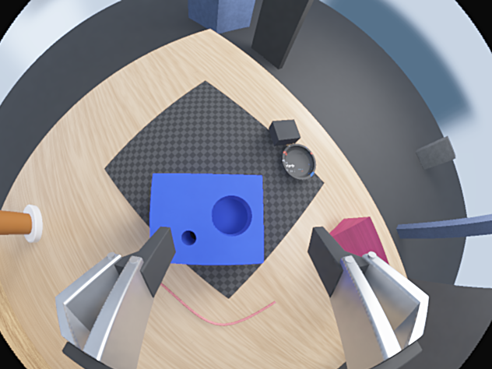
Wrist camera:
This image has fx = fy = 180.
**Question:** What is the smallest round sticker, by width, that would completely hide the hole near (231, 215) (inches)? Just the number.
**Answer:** 2

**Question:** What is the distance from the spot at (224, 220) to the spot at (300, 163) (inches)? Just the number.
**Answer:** 7

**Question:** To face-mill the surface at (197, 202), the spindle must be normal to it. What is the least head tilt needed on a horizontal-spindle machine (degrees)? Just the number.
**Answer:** 90

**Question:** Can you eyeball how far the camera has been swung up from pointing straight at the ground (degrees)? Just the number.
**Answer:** 15

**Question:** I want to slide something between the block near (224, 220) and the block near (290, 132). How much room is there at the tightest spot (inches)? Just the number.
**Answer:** 3

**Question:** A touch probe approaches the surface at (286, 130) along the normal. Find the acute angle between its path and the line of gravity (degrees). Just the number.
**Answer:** 0

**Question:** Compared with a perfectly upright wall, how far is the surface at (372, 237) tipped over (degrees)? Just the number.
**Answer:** 46

